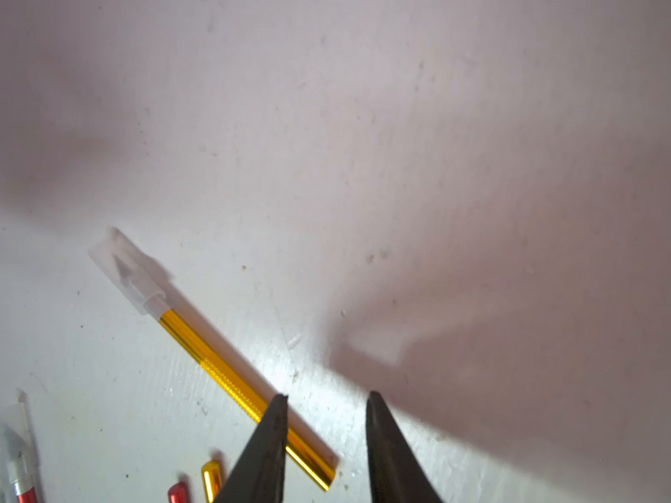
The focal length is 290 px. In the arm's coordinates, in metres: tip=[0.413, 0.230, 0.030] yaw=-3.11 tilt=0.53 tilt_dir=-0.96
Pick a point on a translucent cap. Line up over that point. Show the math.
Translucent cap: pixel (114, 253)
Going straight down, the gripper lands at: (344, 381)
Gap right in the picture ≈ -0.121 m
Gap up in the picture ≈ 0.045 m
Picture right, in the arm's axes = (cos(yaw), sin(yaw)) = (cos(-3.11), sin(-3.11)) = (-1.000, -0.032)
Picture up, in the arm's axes = (-sin(yaw), cos(yaw)) = (0.032, -1.000)
Move = gap right × picture right + gap up × picture up = -0.121 × (-1.000, -0.032) + 0.045 × (0.032, -1.000) = (0.122, -0.041) m
New position = tip + move = (0.413, 0.230) + (0.122, -0.041) = (0.535, 0.189) m
Distance to move = √(0.122² + (-0.041)²) = 0.129 m
Lined up already (within 0.02 m)? 0.129 ≥ 0.02, so no
